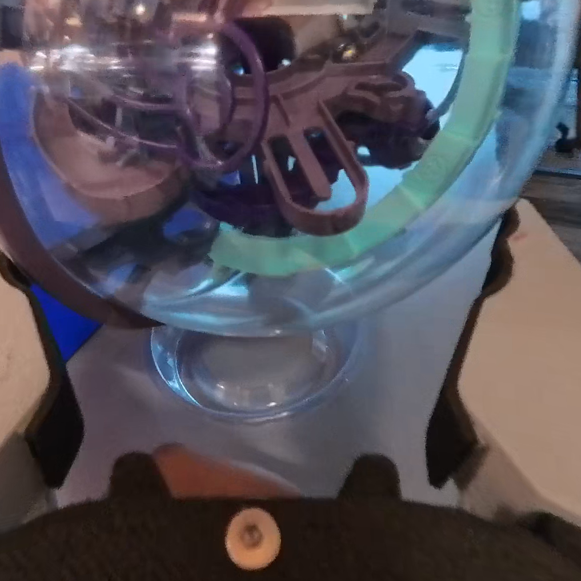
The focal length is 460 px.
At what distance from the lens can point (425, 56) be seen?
0.258 ft

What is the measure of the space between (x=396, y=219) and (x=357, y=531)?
0.055m

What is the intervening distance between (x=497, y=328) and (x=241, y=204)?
50mm

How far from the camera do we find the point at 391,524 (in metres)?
0.057

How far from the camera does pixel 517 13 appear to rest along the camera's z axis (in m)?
0.079

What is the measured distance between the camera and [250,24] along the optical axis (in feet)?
0.239

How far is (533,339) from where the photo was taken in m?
0.083

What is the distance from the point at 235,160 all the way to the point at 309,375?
17.2cm

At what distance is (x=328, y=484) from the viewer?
0.660 feet

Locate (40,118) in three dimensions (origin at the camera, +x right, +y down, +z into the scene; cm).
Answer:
(-4.3, -2.9, 7.2)

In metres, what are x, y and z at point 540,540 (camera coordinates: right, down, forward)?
(0.030, 0.029, 0.063)

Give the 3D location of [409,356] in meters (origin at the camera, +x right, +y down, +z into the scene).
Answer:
(0.059, 0.031, 0.245)

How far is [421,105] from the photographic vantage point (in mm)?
82

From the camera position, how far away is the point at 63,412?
73mm

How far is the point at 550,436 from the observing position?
0.231 feet
